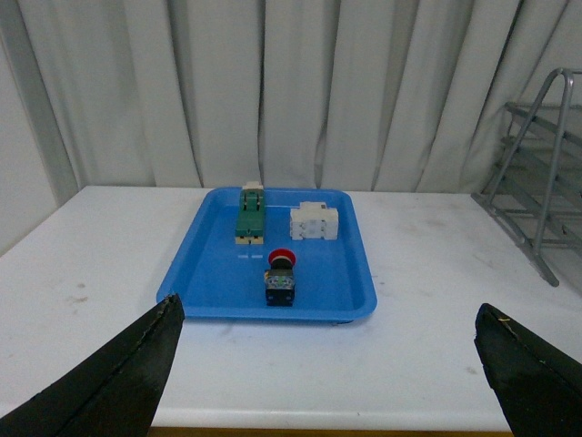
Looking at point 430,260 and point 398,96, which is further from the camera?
point 398,96

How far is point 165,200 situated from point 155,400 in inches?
25.86

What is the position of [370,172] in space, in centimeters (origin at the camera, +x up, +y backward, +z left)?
(10.1, -71.9, -15.8)

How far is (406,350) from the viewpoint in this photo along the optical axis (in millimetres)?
407

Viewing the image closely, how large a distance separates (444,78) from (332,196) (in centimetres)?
28.3

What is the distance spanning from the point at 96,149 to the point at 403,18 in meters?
0.61

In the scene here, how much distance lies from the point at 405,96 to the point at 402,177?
162mm

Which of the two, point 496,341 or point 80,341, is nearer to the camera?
point 496,341

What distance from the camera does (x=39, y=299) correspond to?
47.0cm

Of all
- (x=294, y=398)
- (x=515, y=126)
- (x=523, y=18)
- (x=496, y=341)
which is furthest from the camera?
(x=515, y=126)

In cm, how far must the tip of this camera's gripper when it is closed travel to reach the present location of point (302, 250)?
46.4

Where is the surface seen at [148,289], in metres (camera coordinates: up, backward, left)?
(-0.089, -0.485, 0.191)

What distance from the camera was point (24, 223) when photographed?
602 mm

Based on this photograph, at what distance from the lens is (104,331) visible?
1.392 feet

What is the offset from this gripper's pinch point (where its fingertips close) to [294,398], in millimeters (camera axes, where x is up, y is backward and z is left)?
(-150, -254, 6)

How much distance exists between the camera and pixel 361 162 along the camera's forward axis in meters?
0.71

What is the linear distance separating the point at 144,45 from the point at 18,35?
0.20m

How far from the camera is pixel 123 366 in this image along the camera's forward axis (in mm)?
72

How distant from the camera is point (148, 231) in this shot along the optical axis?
609mm

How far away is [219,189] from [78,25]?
0.35m

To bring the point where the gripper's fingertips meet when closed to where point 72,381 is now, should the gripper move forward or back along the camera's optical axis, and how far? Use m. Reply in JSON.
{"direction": "back", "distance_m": 0.034}

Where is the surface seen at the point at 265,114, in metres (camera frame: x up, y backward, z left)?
(0.200, -0.662, 0.047)

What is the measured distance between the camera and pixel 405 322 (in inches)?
17.41

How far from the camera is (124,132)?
2.303ft

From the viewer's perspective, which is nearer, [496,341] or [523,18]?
[496,341]

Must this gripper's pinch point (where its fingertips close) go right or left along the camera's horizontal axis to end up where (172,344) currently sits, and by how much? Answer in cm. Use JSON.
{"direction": "left", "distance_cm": 4.0}

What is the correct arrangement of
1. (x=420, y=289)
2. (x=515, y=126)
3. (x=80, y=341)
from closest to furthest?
(x=80, y=341) → (x=420, y=289) → (x=515, y=126)
